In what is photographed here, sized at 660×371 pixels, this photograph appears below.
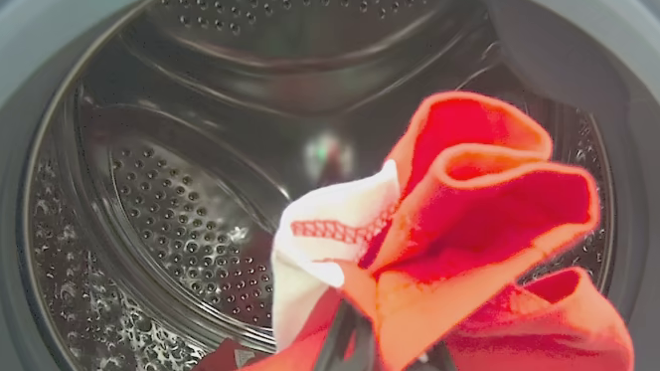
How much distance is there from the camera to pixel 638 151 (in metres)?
0.175

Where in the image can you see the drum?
[186, 232]

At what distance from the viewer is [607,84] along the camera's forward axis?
17.2cm

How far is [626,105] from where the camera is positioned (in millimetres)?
175

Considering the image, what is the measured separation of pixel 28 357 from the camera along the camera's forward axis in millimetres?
238
